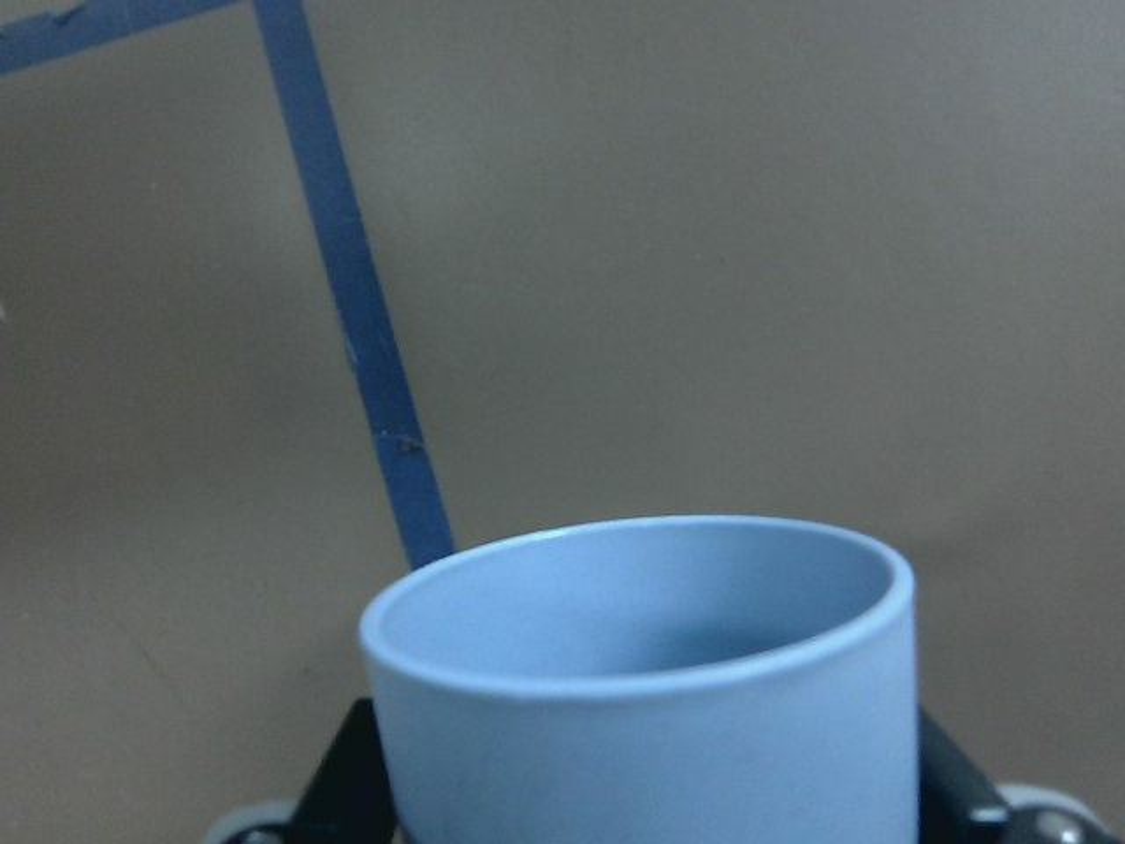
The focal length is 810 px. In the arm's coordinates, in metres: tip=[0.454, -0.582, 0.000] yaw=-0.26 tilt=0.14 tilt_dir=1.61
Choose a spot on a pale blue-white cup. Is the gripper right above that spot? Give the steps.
Pale blue-white cup: pixel (651, 704)
Where the gripper would land: (627, 716)
Error right in the image: about 0.001 m
Error up in the image: about 0.023 m
Image right, in the arm's axes = (cos(yaw), sin(yaw)) = (cos(-0.26), sin(-0.26)) = (0.966, -0.257)
Image up, in the arm's axes = (-sin(yaw), cos(yaw)) = (0.257, 0.966)
Move = error right * image right + error up * image up = 0.001 * (0.966, -0.257) + 0.023 * (0.257, 0.966) = (0.007, 0.022) m
New position = tip + move = (0.454, -0.582) + (0.007, 0.022) = (0.461, -0.560) m
Distance to move = sqrt(0.007^2 + 0.022^2) = 0.023 m
Lined up (within 0.02 m)? 0.023 >= 0.02, so no
